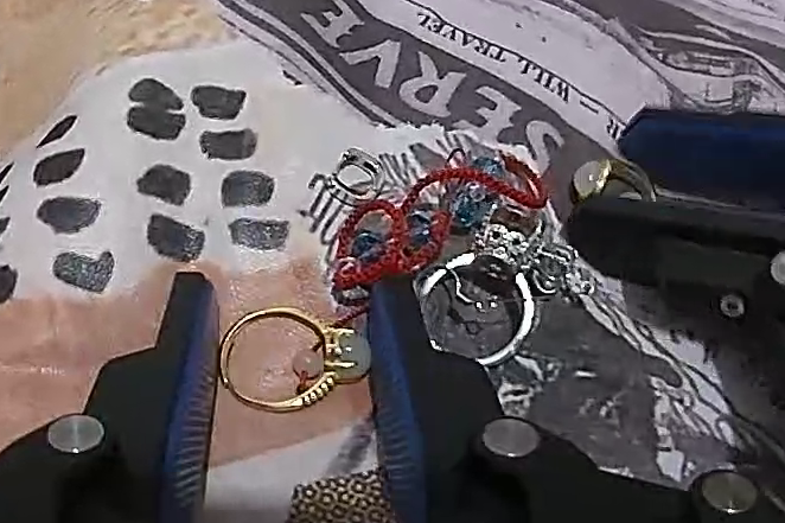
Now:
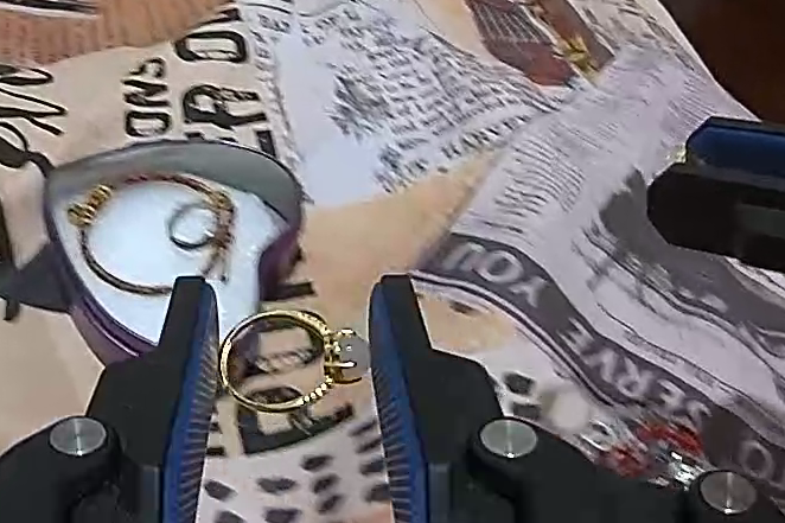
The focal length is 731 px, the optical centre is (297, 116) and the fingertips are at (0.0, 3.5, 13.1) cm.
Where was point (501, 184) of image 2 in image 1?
out of view
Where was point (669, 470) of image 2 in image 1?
[485, 243]
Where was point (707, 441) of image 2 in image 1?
[554, 187]
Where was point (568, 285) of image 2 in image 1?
out of view
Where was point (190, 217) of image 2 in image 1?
out of view
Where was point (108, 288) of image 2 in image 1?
out of view
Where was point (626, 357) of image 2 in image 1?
[420, 51]
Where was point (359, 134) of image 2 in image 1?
out of view
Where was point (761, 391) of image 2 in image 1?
[648, 112]
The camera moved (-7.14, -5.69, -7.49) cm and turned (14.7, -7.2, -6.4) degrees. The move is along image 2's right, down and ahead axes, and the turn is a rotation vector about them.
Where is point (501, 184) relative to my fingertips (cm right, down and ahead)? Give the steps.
In image 1: out of view, so can't triangulate
Depth by eye ≈ 30.2 cm
Right of the camera ≈ 8.6 cm
Down from the camera ≈ 2.9 cm
From the fingertips = (right, down, depth) − fingertips = (8.6, 2.9, 30.2) − (0.0, 3.5, 13.1) = (8.6, -0.6, 17.1) cm
Would closing now pinch that exact spot? no
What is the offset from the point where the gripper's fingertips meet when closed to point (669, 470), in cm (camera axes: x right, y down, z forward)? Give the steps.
In image 1: (485, 243)
Lens distortion: too large to triangulate
Depth by eye ≈ 19.4 cm
Right of the camera ≈ 12.0 cm
Down from the camera ≈ 11.5 cm
From the fingertips = (right, down, depth) − fingertips = (12.0, 11.5, 19.4) − (0.0, 3.5, 13.1) = (12.0, 8.0, 6.3) cm
Would closing now pinch that exact spot? no
